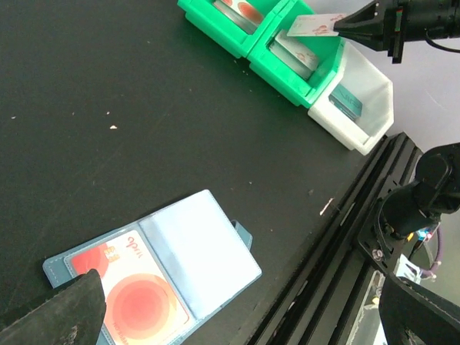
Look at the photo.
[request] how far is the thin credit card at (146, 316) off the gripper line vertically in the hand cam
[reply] Down by 11cm.
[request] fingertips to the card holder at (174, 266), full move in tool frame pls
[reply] Left by 6cm, then down by 10cm, then forward by 13cm.
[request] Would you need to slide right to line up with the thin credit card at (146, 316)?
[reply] No.
